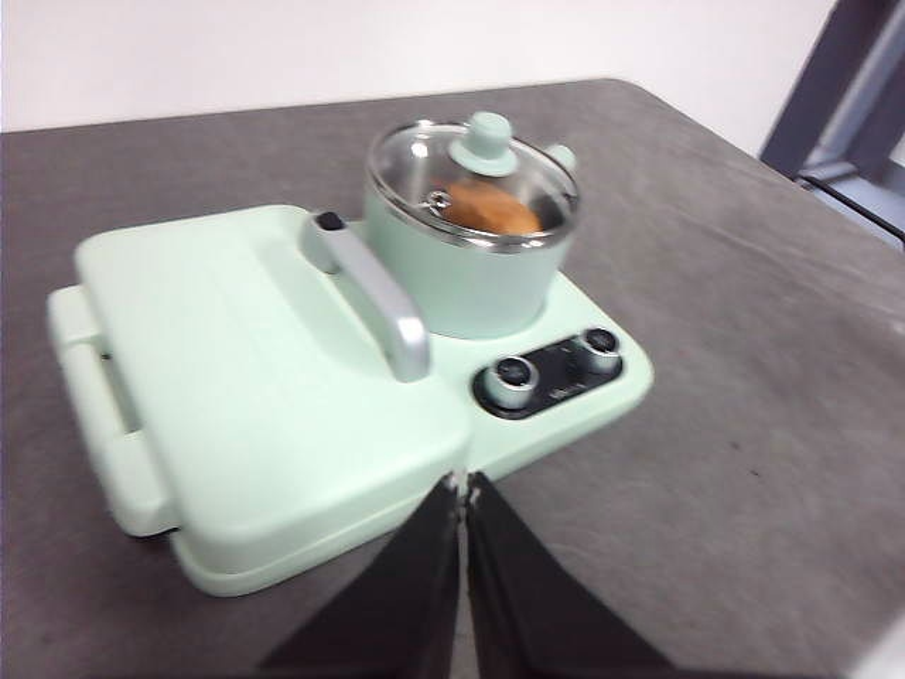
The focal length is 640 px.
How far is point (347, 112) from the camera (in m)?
0.812
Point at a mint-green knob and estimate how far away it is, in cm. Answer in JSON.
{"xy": [482, 152], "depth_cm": 44.3}
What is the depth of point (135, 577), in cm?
35.8
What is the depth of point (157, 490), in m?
0.313
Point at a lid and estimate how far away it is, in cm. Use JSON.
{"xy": [475, 184], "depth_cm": 46.8}
